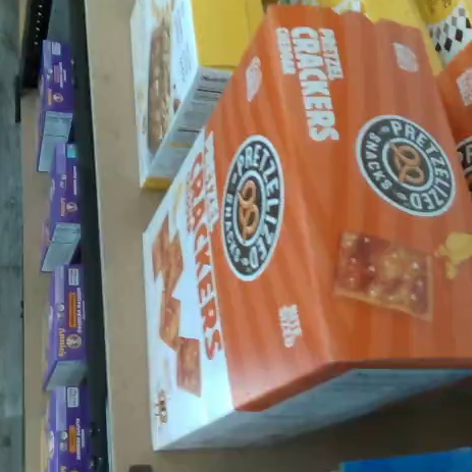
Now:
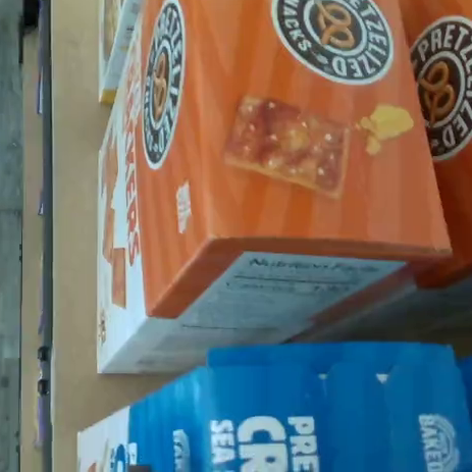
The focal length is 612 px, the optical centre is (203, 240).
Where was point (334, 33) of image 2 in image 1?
[408, 171]
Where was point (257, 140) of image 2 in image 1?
[359, 271]
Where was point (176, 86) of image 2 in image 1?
[274, 216]
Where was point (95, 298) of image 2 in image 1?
[147, 375]
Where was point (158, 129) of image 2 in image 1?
[248, 247]
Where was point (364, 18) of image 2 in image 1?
[429, 156]
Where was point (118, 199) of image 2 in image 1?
[186, 292]
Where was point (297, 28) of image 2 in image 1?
[378, 169]
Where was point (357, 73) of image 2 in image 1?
[430, 206]
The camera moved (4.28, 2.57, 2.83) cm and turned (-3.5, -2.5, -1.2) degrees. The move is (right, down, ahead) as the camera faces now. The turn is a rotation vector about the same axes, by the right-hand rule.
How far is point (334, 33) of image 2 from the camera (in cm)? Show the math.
Match in image 1: (408, 171)
Lens distortion: small
Without the rotation = (408, 171) rotated by (3.5, 2.5, 1.2) degrees = (442, 136)
Shift in x = 442 - 334 = 108 px
Pixels from centre = 442 - 203 = 239 px
Depth = (focal length * move right - pixels from centre * move ahead) / shift = (612 * 4.28 - 239 * 2.83) / 108 = (2619.36 - 676.37) / 108 = 1942.99 / 108 = 18.0 cm
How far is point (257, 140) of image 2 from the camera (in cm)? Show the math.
Match in image 1: (359, 271)
Lens distortion: small
Without the rotation = (359, 271) rotated by (3.5, 2.5, 1.2) degrees = (387, 237)
Shift in x = 387 - 257 = 130 px
Pixels from centre = 387 - 203 = 184 px
Depth = (focal length * move right - pixels from centre * move ahead) / shift = (612 * 4.28 - 184 * 2.83) / 130 = (2619.36 - 520.72) / 130 = 2098.64 / 130 = 16.1 cm
